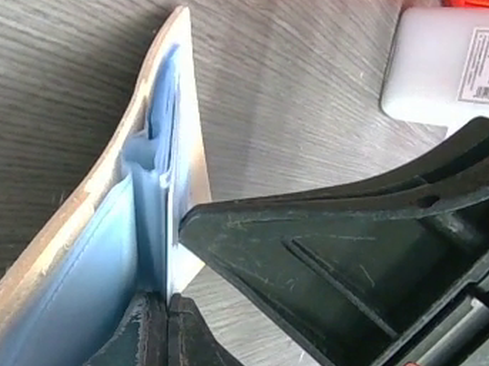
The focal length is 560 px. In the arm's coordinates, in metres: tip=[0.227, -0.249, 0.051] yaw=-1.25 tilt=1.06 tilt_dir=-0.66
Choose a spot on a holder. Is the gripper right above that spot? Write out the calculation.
Holder: pixel (64, 296)
Spot straight below the gripper: (60, 275)
Offset right in the image ≈ -0.029 m
Offset up in the image ≈ 0.014 m, after correcting for the viewing angle (in raw pixels, the point is below the landing spot)
Image right, in the arm's axes = (cos(yaw), sin(yaw)) = (cos(-1.25), sin(-1.25)) = (0.315, -0.949)
Image up, in the arm's axes = (-sin(yaw), cos(yaw)) = (0.949, 0.315)
Move = offset right × image right + offset up × image up = -0.029 × (0.315, -0.949) + 0.014 × (0.949, 0.315) = (0.004, 0.032) m
New position = tip + move = (0.227, -0.249) + (0.004, 0.032) = (0.231, -0.217) m
Distance to move = √(0.004² + 0.032²) = 0.032 m
Lined up (within 0.02 m)? 0.032 ≥ 0.02, so no
